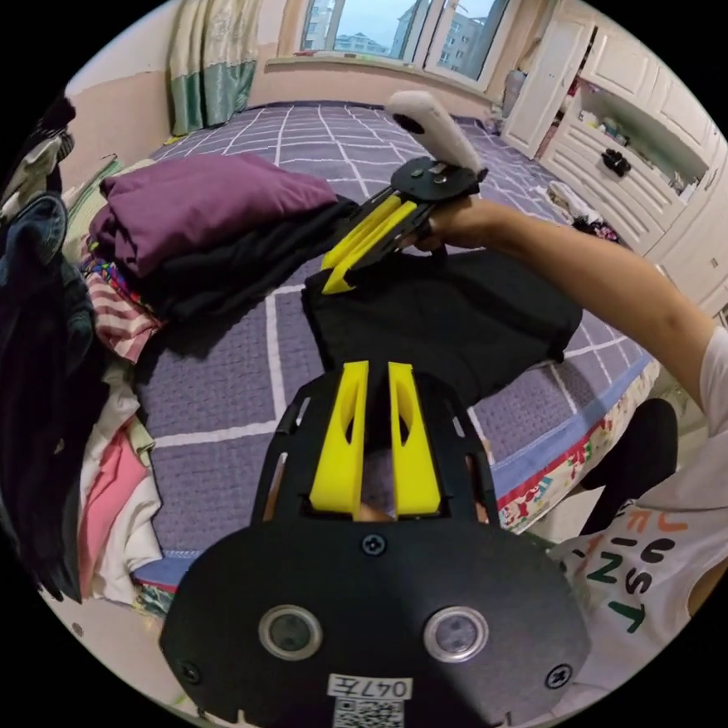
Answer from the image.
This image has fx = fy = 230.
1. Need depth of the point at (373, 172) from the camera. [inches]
About 17.1 in
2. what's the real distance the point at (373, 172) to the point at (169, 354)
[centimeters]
About 54.4 cm
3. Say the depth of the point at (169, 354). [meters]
About 0.198 m
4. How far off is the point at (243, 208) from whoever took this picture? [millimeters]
About 172 mm
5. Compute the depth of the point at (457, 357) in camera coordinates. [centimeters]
About 22.7 cm
